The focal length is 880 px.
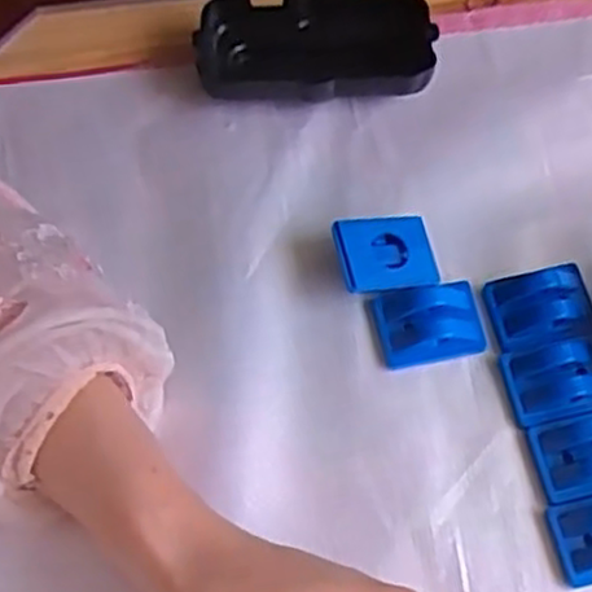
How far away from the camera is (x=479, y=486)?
14.26 inches

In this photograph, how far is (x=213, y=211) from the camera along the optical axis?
16.57 inches

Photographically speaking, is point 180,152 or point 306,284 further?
point 180,152

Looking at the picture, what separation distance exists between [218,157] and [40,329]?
6.17 inches

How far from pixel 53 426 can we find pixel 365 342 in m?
0.14

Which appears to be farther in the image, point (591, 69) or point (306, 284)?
point (591, 69)

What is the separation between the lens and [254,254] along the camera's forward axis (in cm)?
40.6

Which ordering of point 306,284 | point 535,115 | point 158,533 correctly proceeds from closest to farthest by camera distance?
point 158,533 < point 306,284 < point 535,115

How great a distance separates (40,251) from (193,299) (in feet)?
0.29

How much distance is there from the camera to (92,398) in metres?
0.33

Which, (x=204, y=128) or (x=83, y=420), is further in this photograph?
(x=204, y=128)

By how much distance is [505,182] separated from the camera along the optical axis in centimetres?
42.3

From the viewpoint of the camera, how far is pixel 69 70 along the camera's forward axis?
465mm

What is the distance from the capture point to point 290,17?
0.45 metres

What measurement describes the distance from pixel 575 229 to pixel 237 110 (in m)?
0.17

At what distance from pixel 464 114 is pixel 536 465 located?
6.92 inches

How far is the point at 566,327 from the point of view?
377 millimetres

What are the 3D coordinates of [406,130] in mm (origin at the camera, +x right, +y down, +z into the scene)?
(53, -78, 436)

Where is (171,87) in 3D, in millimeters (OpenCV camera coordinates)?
(-62, -102, 452)

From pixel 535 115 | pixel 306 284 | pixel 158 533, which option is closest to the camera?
pixel 158 533

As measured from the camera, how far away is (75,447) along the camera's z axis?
12.30 inches

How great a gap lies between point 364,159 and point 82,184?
14.0 cm

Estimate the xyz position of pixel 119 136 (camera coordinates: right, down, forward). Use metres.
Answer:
(-0.087, -0.077, 0.450)
